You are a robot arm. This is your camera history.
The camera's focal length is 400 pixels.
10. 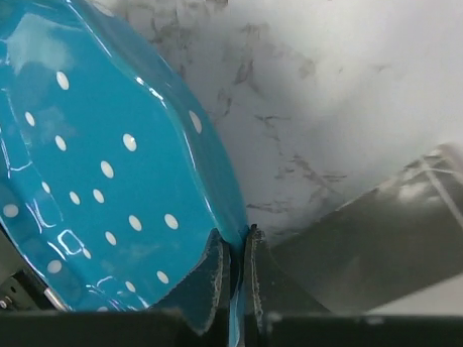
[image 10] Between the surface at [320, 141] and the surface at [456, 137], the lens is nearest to the surface at [456, 137].
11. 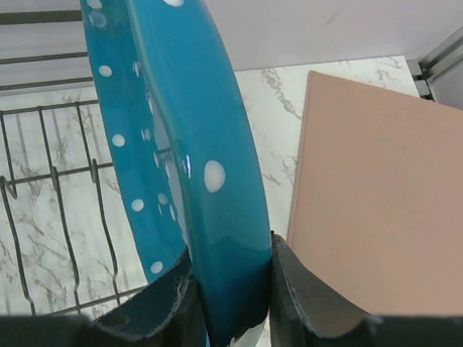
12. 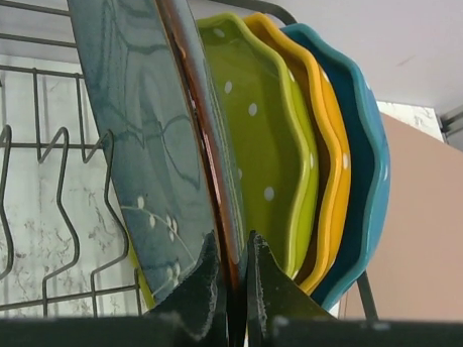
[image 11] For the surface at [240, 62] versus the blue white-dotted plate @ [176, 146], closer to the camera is the blue white-dotted plate @ [176, 146].
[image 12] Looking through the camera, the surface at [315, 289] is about 8.3 inches away.
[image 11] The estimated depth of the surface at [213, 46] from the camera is 4.1 inches.
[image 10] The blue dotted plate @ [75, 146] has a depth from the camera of 7.6 inches.
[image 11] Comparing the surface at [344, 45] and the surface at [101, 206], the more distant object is the surface at [344, 45].
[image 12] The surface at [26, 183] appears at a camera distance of 11.7 inches.
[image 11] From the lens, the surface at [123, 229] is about 13.8 inches away.
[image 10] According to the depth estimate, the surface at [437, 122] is 5.8 inches from the camera.
